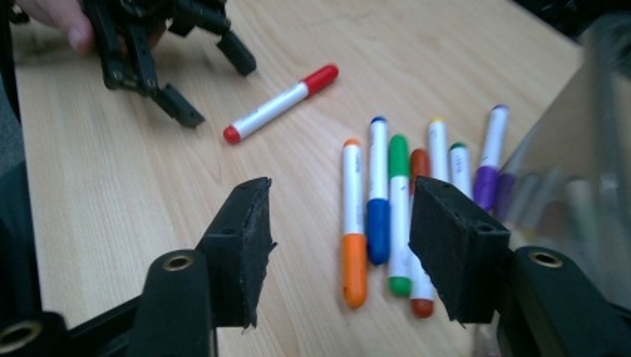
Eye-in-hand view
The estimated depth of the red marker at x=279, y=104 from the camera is 29 centimetres.
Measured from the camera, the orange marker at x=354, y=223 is 23 centimetres away.
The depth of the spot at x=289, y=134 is 29 centimetres.
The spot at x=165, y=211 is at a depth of 24 centimetres.
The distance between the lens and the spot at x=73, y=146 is 26 centimetres.
